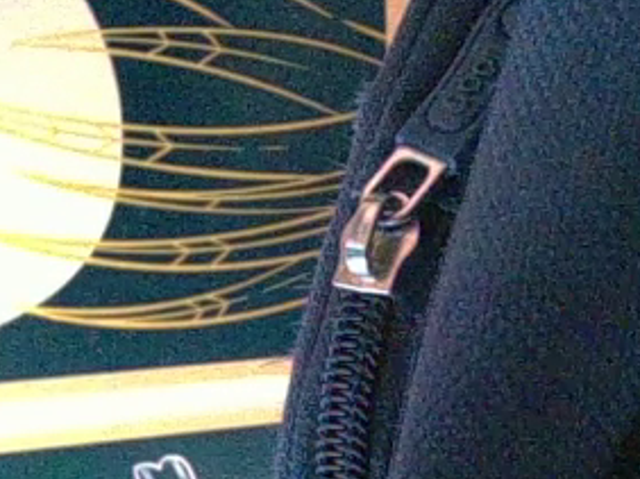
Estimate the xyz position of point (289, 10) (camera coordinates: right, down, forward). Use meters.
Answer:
(-0.017, -0.135, 0.556)

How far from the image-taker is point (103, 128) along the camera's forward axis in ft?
1.764

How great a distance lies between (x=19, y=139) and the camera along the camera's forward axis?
0.528 meters

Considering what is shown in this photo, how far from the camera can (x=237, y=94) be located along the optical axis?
0.553m

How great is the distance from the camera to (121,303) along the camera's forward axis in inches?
21.53

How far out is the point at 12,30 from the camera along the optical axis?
52.3 centimetres

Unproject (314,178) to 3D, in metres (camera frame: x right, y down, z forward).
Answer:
(-0.003, -0.037, 0.566)

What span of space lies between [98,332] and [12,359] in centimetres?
5.1

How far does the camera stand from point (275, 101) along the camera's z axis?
558 mm

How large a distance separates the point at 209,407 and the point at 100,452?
71mm

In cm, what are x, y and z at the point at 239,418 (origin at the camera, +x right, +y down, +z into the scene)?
(-5.1, 11.4, 56.8)

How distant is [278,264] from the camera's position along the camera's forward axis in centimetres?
56.6

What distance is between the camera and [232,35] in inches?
21.65

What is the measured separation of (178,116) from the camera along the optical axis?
547mm

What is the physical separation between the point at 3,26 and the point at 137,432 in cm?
24.5
